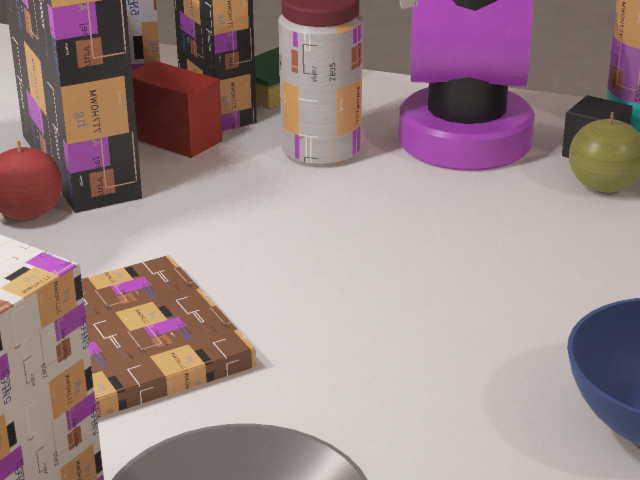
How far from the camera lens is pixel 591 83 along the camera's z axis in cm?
354.3

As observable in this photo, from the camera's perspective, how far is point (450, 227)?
1064 mm

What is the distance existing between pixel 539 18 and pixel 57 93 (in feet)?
10.206

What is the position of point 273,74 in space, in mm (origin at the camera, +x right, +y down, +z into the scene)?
(-45, -160, 1267)

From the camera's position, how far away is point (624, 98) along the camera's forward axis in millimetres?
1183

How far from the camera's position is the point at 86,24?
1.018 m

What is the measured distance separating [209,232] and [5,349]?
407 mm

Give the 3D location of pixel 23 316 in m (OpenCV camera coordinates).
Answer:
(-0.151, 0.039, 0.667)

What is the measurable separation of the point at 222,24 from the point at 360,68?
136 mm

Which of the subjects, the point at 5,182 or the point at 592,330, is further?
the point at 5,182

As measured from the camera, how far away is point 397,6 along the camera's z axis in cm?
408.1

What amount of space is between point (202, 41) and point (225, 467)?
0.524 meters

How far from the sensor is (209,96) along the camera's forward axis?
3.844 ft

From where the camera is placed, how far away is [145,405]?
859 mm

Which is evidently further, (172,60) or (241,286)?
(172,60)

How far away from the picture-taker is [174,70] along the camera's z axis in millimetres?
1194

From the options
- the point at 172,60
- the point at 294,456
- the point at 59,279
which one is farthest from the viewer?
the point at 172,60
